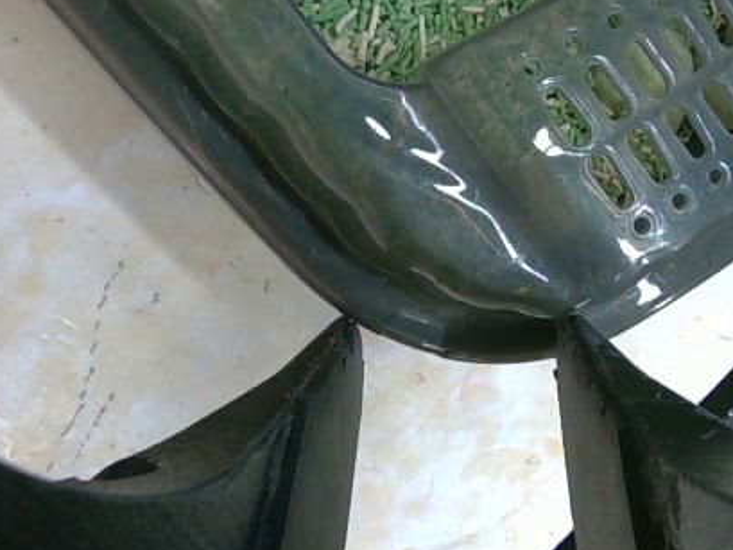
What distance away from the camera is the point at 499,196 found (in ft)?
0.398

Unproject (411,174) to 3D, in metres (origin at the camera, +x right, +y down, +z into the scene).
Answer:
(0.008, -0.017, 0.117)

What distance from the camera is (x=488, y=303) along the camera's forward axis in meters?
0.129

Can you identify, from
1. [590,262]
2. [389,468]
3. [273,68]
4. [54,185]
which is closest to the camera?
[273,68]

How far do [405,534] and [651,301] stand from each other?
0.118 m

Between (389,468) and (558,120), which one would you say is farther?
(389,468)

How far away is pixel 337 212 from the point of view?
0.396ft

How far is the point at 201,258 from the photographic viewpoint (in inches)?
7.69

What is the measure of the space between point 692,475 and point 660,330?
0.171 m

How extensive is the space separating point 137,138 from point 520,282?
0.112 meters

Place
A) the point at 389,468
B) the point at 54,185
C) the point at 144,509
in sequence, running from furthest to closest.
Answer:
the point at 389,468 → the point at 54,185 → the point at 144,509

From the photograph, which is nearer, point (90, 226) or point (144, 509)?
point (144, 509)

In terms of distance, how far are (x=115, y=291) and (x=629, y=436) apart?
147 millimetres

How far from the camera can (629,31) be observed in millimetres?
130

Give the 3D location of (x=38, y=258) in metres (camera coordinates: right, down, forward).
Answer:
(-0.082, -0.004, 0.188)

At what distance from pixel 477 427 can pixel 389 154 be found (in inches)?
5.03

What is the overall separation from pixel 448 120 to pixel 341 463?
6.2 centimetres

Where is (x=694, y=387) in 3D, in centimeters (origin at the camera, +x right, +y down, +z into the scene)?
(11.4, 3.9, 23.2)

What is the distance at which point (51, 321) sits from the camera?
7.54 inches

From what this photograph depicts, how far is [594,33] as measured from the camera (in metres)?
0.129

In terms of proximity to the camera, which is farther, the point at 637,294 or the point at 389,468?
the point at 389,468

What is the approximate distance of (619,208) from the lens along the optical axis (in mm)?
130

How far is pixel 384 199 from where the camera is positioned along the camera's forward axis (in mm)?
117
